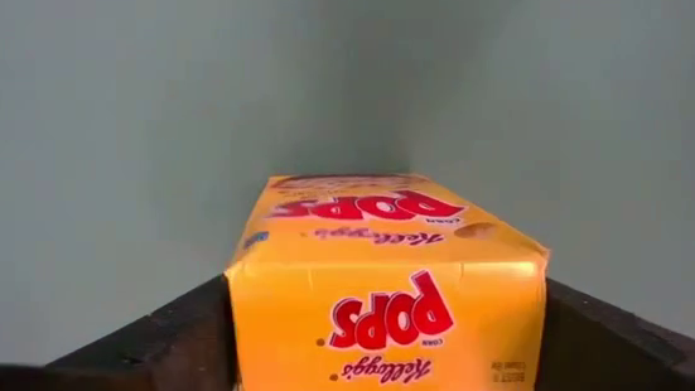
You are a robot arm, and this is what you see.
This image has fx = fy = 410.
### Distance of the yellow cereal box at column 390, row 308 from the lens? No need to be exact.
Approx. 0.08 meters

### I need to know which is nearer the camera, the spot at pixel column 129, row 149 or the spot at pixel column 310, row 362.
The spot at pixel column 310, row 362

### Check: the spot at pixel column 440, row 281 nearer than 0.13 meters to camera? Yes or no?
Yes

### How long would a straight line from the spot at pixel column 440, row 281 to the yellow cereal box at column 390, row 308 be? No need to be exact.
Approx. 0.01 meters

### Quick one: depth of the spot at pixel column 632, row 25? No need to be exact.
Approx. 0.21 meters

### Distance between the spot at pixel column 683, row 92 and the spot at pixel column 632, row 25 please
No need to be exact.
Approx. 0.05 meters

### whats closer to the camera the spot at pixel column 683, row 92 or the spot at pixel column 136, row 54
The spot at pixel column 136, row 54

